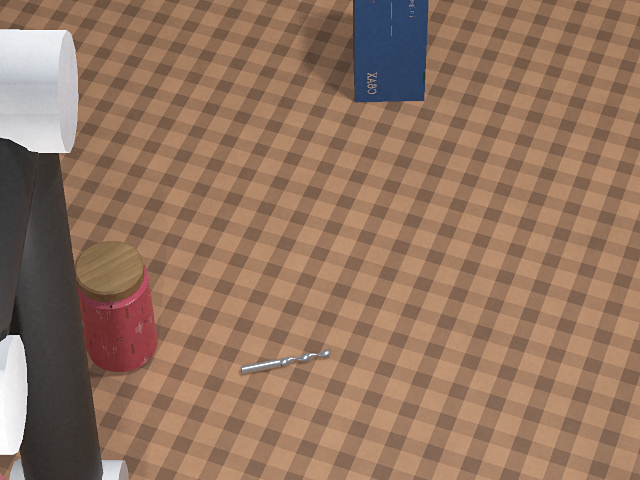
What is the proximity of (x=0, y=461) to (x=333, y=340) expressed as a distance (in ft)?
1.102

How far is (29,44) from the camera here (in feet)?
3.739

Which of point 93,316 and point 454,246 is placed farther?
point 454,246

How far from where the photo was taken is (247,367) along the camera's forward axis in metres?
1.672

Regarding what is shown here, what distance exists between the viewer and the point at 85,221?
70.96 inches

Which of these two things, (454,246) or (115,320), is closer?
(115,320)

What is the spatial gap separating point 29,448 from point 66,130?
31.2 cm

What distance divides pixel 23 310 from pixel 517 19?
35.36 inches

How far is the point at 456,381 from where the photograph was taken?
1668 mm

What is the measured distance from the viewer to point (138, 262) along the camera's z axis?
1.606m

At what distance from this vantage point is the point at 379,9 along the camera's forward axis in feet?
5.902

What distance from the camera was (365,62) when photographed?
1.857 m

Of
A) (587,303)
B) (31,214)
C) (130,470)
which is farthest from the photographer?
(587,303)

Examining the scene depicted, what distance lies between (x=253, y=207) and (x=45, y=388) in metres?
0.539

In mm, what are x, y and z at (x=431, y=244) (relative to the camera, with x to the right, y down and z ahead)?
(113, 5, 1776)

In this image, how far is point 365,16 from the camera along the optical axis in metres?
1.806

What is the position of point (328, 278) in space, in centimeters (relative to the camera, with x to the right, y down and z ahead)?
(0.8, 3.8, 175.0)

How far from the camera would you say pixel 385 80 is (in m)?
1.878

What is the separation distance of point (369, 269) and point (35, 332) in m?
0.549

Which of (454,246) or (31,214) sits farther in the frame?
(454,246)

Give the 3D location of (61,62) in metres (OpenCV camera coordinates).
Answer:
(-0.168, -0.115, 1.141)

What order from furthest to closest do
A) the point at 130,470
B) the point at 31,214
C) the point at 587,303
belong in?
the point at 587,303 > the point at 130,470 > the point at 31,214

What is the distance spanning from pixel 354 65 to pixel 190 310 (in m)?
0.340
